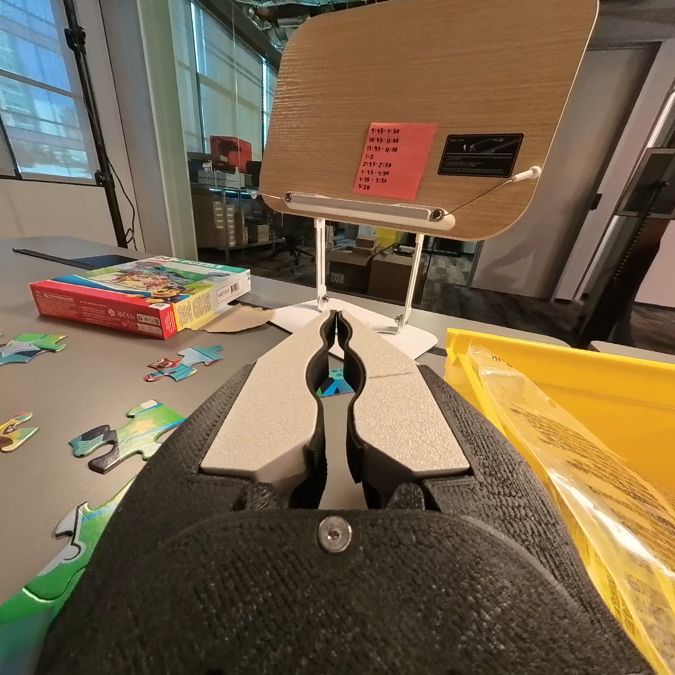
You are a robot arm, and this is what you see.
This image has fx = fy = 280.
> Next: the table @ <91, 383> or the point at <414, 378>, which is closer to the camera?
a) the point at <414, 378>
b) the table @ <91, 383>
a
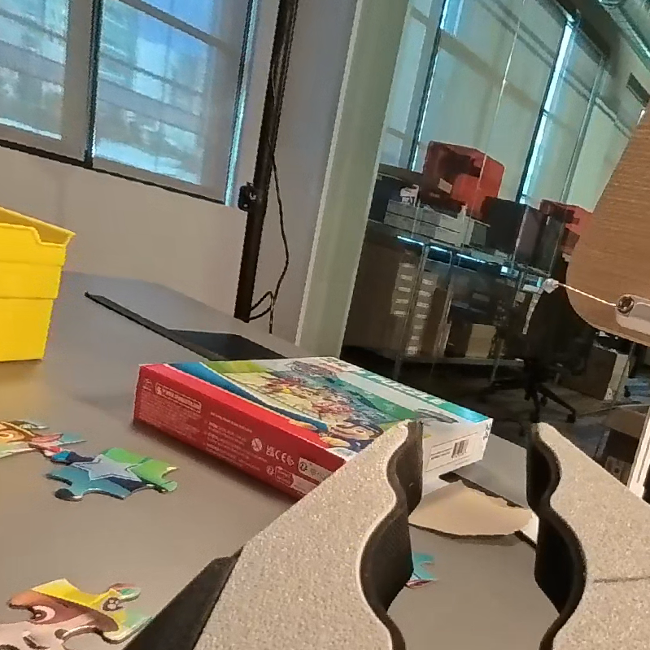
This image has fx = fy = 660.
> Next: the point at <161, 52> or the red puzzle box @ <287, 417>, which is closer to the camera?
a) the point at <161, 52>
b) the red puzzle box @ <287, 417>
b
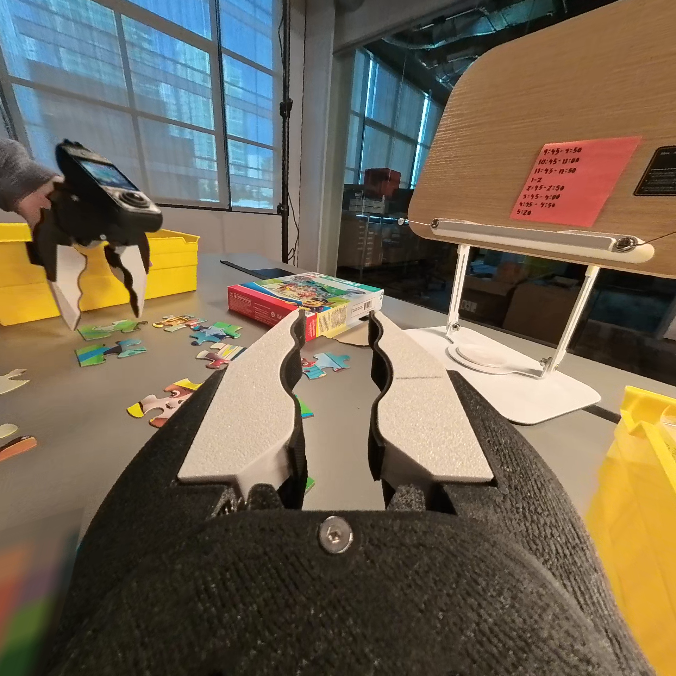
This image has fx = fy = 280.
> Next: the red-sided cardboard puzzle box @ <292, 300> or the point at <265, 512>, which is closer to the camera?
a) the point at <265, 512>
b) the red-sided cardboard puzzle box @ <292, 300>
a
